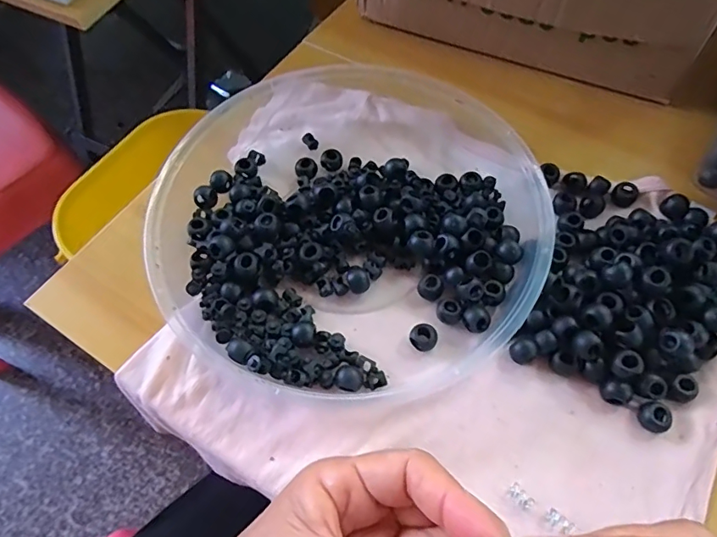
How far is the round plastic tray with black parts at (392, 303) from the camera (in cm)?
30.8
